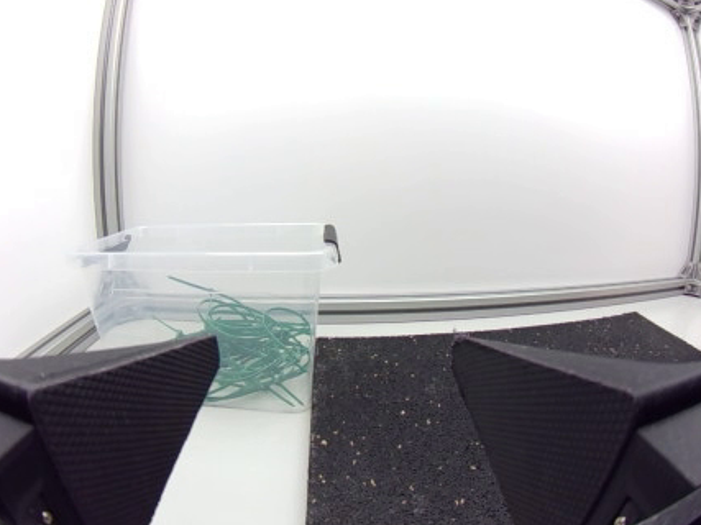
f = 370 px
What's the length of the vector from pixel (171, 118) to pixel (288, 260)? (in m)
As the crow flies, pixel (171, 118) to pixel (288, 260) is 0.430 m.
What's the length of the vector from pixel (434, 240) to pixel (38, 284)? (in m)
As the crow flies, pixel (434, 240) to pixel (38, 284) is 0.636 m.
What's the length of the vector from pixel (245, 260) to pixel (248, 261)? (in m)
As the crow flies, pixel (245, 260) to pixel (248, 261) is 0.003 m.
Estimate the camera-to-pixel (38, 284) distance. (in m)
The distance between the lens and pixel (38, 284) is 0.385 m.
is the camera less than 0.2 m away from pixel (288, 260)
No
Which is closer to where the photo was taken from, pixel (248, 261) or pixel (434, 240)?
Depth-wise, of pixel (248, 261) and pixel (434, 240), the nearer is pixel (248, 261).
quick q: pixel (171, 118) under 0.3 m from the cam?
No
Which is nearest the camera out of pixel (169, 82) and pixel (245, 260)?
Between pixel (169, 82) and pixel (245, 260), the one more in the foreground is pixel (245, 260).
